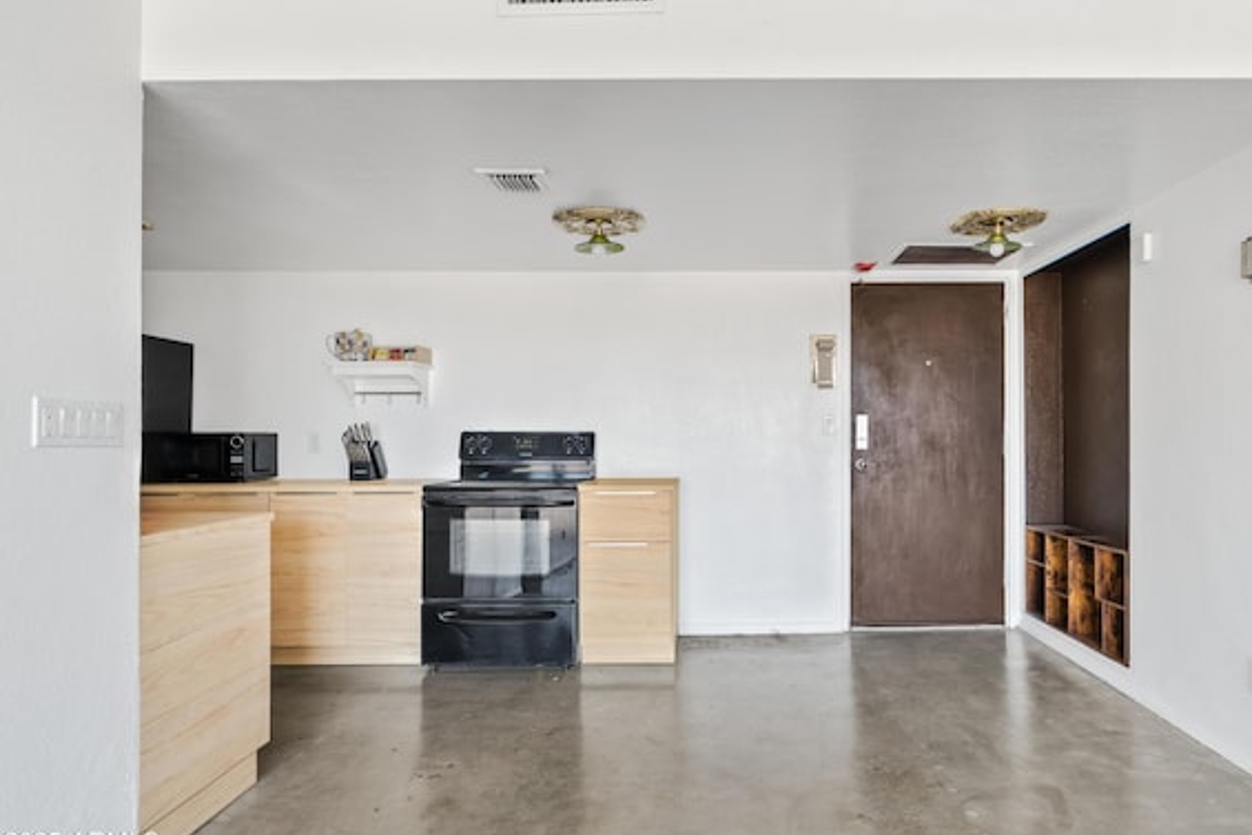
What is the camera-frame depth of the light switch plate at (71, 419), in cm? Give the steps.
Edges: (30, 422), (125, 422)
Real size across the line of sight: about 21.2 cm
Size in pixels = 125 - 30 = 95 px
Focal length: about 750 px
Distance from the camera = focal length * real size / size in pixels = 750 * 21.2 / 95 = 167.4 cm
